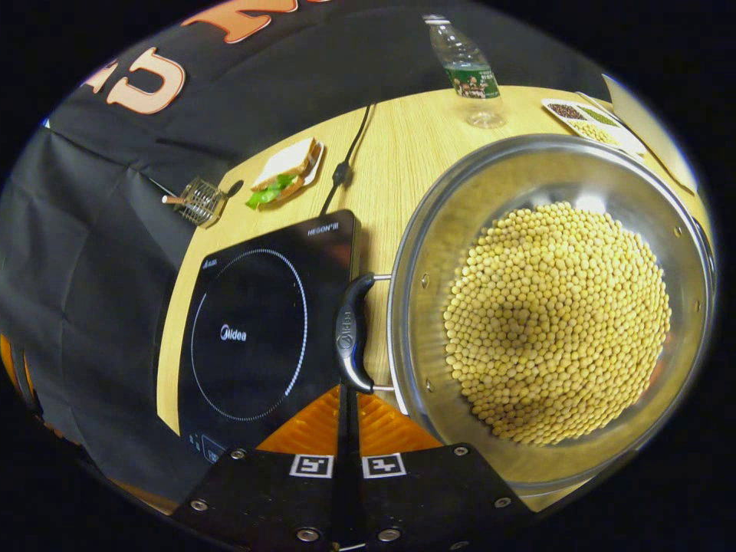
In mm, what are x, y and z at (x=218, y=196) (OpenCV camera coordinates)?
(-345, -216, 475)

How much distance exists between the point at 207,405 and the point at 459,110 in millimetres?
581

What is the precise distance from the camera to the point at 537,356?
0.134m

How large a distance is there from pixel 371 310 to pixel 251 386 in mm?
128

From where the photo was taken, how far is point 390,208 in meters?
0.265

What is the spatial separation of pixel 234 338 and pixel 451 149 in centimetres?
35.4

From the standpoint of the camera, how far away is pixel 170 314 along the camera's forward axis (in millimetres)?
406

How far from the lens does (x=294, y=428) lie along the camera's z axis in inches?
3.24

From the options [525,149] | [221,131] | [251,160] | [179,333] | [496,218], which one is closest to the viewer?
[525,149]

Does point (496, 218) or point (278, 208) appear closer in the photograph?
point (496, 218)

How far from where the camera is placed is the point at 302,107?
18.12 inches

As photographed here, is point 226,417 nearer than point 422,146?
Yes

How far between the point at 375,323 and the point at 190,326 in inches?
9.18

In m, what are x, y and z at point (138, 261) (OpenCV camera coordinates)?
(-0.746, -0.063, 0.544)

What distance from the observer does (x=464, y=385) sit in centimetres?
14.8

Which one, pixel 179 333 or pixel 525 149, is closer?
pixel 525 149

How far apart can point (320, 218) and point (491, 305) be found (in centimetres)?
16.7

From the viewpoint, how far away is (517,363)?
5.50 inches

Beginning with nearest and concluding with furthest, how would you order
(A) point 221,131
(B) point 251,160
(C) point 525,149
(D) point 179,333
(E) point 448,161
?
(C) point 525,149 < (E) point 448,161 < (D) point 179,333 < (A) point 221,131 < (B) point 251,160

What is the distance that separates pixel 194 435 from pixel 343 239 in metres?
0.302

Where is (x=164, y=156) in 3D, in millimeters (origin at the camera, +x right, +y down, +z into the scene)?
(-614, -431, 475)

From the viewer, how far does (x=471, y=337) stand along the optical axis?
163 millimetres

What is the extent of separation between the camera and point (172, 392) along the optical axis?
0.302m
